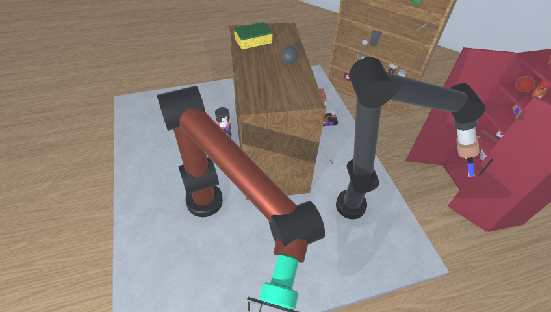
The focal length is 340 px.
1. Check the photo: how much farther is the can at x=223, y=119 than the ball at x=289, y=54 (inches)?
11.0 inches more distance.
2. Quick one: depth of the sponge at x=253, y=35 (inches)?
About 40.7 inches.
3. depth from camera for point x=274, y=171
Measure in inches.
That's 41.9 inches.
